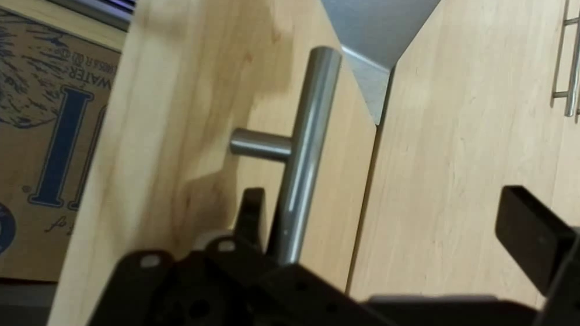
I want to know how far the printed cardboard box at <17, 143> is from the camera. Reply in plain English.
The estimated depth of the printed cardboard box at <17, 143> from the camera is 30.2 centimeters.
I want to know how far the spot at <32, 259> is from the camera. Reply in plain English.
The estimated depth of the spot at <32, 259> from the camera is 31.1 centimeters.
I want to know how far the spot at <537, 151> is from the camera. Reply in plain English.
The estimated depth of the spot at <537, 151> from the camera is 63.0 centimeters.
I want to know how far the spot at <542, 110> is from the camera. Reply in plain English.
The estimated depth of the spot at <542, 110> from the camera is 63.4 centimeters.
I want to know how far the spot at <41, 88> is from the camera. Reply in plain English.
The estimated depth of the spot at <41, 88> from the camera is 31.0 centimeters.
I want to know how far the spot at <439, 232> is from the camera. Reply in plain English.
The estimated depth of the spot at <439, 232> from the camera is 51.7 centimeters.
